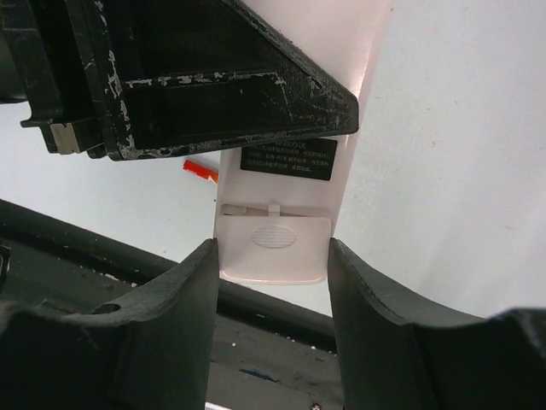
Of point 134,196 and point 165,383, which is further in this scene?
point 134,196

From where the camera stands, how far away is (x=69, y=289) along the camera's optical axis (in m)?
0.36

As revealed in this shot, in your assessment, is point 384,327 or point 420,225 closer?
point 384,327

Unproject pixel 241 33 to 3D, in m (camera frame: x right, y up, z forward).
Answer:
(-0.012, 0.058, 0.110)

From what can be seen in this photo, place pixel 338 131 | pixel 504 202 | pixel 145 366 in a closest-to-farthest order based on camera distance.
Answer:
1. pixel 145 366
2. pixel 338 131
3. pixel 504 202

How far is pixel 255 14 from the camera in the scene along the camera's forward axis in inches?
4.36

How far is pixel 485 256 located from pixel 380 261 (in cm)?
11.2

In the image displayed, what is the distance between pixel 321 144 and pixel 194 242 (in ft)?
0.80

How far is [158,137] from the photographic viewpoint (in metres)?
0.12

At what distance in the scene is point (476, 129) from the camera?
314mm

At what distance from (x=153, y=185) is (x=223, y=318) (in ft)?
0.53

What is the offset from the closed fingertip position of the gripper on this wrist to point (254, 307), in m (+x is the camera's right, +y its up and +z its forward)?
(-0.024, -0.095, 0.224)

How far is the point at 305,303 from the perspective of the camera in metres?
0.37

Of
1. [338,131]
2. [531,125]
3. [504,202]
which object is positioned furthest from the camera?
[504,202]

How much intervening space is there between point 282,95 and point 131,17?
55 millimetres

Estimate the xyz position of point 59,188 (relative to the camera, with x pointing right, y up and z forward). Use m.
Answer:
(-0.219, 0.019, 0.333)

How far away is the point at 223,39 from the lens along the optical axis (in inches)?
4.35

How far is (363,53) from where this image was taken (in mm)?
120

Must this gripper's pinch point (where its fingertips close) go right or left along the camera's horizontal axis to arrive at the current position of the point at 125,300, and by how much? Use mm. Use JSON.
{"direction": "left", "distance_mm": 36}

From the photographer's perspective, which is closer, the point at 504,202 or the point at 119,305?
the point at 119,305

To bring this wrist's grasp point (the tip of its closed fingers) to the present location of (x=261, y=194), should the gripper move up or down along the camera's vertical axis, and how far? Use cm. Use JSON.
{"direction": "up", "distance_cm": 2.2}

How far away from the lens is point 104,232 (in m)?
0.35

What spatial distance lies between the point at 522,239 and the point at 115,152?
393 mm

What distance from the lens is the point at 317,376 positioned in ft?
1.28

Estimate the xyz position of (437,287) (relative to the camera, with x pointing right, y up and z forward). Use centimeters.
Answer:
(17.6, -8.8, 36.4)

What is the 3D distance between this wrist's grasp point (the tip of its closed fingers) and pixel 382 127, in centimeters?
21.4

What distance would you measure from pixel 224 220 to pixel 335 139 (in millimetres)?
57
